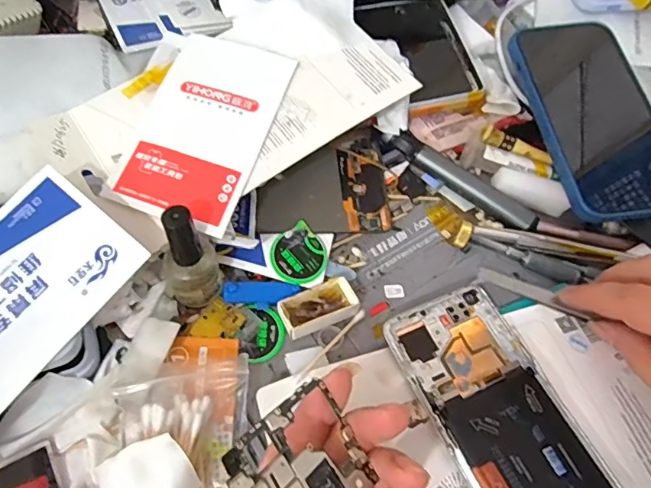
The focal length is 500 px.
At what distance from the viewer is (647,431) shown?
32.0 centimetres

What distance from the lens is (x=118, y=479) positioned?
24.8 cm

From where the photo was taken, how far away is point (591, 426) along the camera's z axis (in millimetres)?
315

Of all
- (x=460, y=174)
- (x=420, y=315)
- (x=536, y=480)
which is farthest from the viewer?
(x=460, y=174)

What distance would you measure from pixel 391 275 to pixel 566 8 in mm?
281

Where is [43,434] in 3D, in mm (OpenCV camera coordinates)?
(-153, 104, 258)

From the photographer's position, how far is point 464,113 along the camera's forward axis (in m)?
0.413

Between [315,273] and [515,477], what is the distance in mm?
156

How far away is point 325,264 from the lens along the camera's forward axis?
13.32 inches

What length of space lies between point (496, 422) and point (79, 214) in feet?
0.851

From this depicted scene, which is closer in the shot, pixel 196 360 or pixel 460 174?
pixel 196 360

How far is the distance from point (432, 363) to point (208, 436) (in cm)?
13.9

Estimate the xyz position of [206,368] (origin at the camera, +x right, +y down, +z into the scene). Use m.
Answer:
(-0.072, 0.075, 0.296)

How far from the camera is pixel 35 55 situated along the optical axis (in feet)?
1.049

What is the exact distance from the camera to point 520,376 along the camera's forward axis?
1.021 feet

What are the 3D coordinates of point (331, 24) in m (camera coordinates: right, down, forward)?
(0.003, -0.155, 0.350)

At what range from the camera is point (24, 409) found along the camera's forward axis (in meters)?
0.263

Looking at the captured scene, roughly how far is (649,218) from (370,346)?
21.7 cm

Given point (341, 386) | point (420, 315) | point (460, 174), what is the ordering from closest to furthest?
point (341, 386), point (420, 315), point (460, 174)

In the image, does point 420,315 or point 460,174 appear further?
point 460,174

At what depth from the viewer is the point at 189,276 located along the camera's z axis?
11.51 inches

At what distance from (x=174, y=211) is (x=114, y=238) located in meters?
0.036
